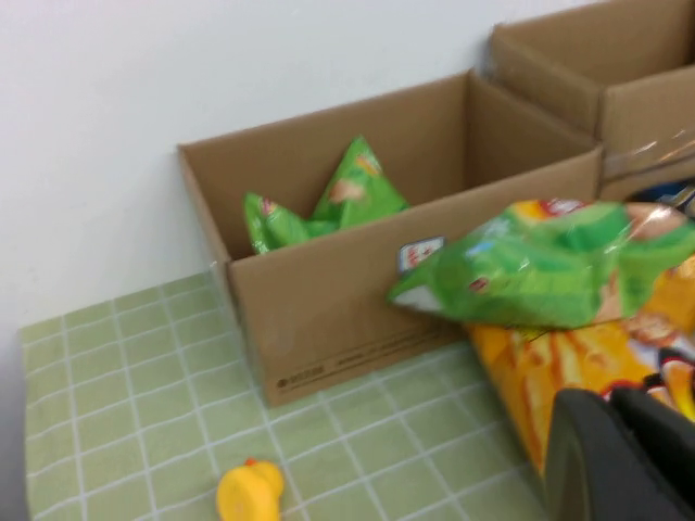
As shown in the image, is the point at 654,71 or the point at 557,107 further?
the point at 654,71

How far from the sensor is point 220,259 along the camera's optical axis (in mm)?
468

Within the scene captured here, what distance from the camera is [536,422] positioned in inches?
17.07

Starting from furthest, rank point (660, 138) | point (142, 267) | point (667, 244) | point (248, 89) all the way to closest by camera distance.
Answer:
point (142, 267)
point (248, 89)
point (660, 138)
point (667, 244)

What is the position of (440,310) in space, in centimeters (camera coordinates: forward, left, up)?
(45.0, -6.6, -2.8)

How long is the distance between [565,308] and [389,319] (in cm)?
15.2

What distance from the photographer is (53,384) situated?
0.596 metres

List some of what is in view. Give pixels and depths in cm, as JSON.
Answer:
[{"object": "orange bag", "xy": [554, 370], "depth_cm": 43.5}]

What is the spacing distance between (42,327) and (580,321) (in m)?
0.513

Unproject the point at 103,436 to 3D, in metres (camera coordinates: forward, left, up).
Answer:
(0.539, 0.196, -0.137)

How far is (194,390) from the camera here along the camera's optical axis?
1.872ft

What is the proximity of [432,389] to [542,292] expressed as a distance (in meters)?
0.169

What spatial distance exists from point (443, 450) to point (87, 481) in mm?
272

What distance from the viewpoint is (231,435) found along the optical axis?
526mm

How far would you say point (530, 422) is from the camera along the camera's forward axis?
440 mm

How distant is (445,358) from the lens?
0.568 meters

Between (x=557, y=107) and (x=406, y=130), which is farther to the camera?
(x=406, y=130)

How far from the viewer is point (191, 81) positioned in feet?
1.961
